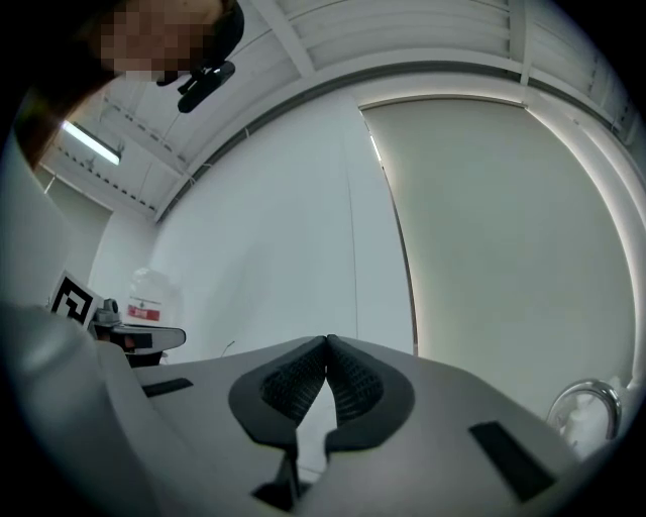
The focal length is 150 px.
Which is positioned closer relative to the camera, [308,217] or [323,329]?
[323,329]

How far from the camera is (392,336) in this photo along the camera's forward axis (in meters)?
0.248

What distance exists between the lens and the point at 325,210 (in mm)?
412

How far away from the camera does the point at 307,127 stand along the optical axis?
2.343ft

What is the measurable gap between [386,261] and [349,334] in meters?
0.166

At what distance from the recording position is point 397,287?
276 mm

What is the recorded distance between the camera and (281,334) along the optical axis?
0.334 metres

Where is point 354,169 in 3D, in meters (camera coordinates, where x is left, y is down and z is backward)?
(-0.097, -0.278, -0.430)

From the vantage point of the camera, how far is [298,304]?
0.345 m

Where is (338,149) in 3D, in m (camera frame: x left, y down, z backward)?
(-0.056, -0.409, -0.503)

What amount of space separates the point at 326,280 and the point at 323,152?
504 mm

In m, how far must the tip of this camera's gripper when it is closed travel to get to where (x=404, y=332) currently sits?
0.221

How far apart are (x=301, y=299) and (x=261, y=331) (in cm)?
14.4

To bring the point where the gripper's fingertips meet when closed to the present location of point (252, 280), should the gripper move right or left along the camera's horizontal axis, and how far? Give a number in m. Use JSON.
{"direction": "left", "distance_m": 0.206}

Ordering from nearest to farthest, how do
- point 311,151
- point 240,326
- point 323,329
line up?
point 323,329 → point 240,326 → point 311,151

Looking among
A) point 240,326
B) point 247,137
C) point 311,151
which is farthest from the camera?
point 247,137

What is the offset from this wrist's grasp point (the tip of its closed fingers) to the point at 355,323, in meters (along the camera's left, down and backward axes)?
(-0.070, 0.076, -0.176)

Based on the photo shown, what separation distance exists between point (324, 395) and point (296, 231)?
40.7 cm

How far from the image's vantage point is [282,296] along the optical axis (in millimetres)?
370

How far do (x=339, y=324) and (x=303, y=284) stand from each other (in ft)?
0.415

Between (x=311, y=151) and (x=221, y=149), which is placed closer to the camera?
(x=311, y=151)

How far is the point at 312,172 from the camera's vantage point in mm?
506

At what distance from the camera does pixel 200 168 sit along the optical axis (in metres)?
1.538

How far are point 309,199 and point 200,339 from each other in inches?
26.37

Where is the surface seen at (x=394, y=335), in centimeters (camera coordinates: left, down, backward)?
(-12.9, 14.2, -24.8)

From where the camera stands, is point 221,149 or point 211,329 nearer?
point 211,329

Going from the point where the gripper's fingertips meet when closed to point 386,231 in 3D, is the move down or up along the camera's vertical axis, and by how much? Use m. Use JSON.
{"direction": "up", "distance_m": 0.112}
